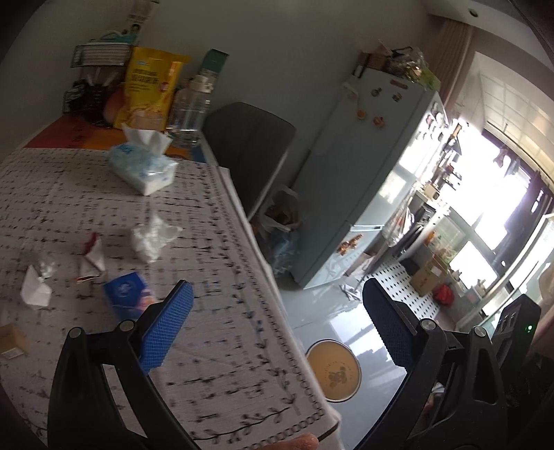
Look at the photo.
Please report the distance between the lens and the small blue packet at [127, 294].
0.188 metres
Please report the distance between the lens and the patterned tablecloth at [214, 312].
0.250 metres
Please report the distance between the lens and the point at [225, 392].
0.170 metres
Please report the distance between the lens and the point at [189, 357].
0.187 metres
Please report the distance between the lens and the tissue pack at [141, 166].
0.335 metres
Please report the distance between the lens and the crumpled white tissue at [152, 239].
0.255 metres
